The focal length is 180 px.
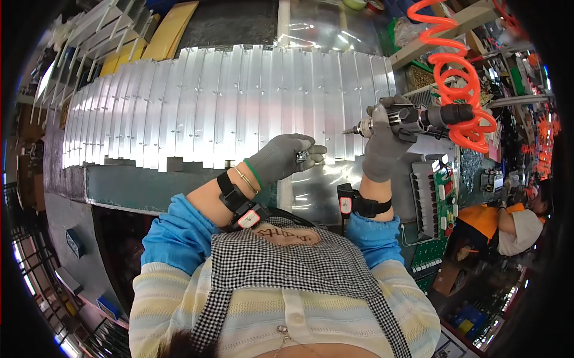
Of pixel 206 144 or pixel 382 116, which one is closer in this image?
pixel 382 116

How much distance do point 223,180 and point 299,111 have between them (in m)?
0.23

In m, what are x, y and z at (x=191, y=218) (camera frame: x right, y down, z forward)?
(-0.145, 0.064, 0.252)

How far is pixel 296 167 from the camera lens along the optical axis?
36.3 centimetres

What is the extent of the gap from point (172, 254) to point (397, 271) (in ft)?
1.12

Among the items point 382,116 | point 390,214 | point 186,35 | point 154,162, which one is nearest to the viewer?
point 382,116

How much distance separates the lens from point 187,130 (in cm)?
36.7

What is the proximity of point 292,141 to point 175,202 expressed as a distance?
22.8 centimetres

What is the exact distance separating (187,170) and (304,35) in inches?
22.39

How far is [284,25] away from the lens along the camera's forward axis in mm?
464

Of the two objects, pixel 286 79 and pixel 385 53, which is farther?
pixel 385 53

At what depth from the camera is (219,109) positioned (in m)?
0.37

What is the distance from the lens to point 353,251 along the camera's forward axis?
257 mm

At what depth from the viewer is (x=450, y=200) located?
0.45m

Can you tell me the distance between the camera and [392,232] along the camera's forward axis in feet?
0.98

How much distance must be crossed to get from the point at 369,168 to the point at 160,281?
1.154 ft

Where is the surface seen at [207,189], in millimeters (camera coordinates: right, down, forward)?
(-129, 22, 285)

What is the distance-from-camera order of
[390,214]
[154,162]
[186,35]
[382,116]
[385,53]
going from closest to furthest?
[382,116] → [390,214] → [154,162] → [186,35] → [385,53]

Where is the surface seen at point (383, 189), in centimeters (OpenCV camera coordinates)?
(17.1, 2.2, 28.9)

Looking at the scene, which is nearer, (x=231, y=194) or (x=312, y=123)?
(x=231, y=194)

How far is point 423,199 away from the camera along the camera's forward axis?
512 millimetres

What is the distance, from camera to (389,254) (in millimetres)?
270

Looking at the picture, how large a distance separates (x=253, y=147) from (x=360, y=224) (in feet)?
0.88
